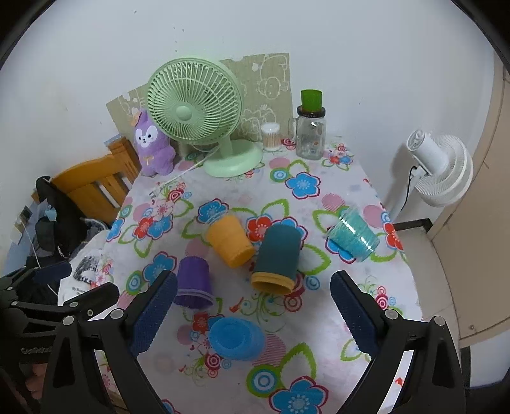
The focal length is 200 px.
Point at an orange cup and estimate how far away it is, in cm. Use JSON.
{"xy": [225, 235], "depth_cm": 32.1}
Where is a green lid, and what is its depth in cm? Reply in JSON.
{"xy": [310, 96], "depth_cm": 38.2}
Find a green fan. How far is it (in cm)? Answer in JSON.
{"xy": [193, 95], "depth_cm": 29.7}
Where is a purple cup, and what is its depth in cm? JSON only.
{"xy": [193, 282], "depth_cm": 27.0}
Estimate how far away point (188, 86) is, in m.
0.282
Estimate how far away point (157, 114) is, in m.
0.342
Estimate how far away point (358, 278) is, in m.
0.294
